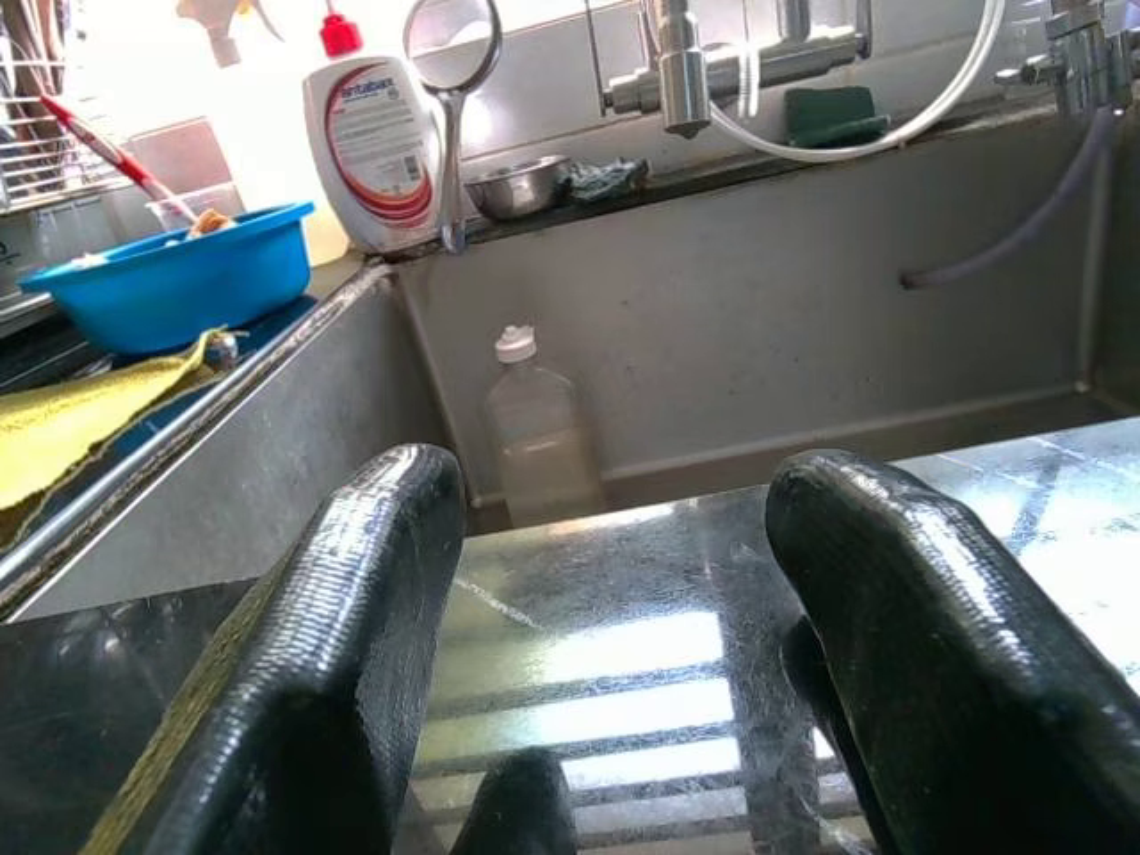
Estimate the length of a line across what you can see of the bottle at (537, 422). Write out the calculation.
True size ≈ 6.6 cm
Opposite edges: (493, 431), (582, 413)
Size in pixels = √((582 − 493)² + (431 − 413)²) = 91 px
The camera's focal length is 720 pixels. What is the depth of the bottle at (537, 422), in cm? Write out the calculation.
Distance from the camera = focal length × true size / size in pixels = 720 × 6.6 / 91 = 52.2 cm
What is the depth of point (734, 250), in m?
0.530
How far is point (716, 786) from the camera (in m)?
0.082
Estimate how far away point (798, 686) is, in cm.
9.2
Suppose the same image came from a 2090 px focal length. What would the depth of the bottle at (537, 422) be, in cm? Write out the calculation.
Distance from the camera = focal length × true size / size in pixels = 2090 × 6.6 / 91 = 151.6 cm
